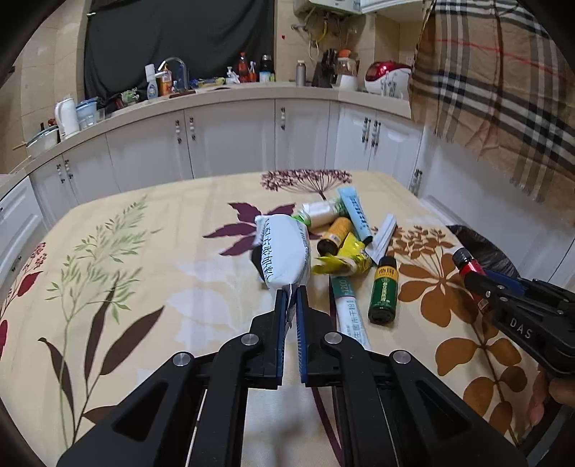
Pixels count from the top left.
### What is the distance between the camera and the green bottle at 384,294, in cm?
16.6 centimeters

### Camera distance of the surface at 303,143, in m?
1.091 meters

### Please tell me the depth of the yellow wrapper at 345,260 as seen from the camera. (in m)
0.183 meters

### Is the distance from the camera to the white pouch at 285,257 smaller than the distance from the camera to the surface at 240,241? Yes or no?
yes

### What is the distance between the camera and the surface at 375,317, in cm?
16.4 centimeters

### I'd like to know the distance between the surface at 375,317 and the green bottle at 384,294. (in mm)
20 millimeters

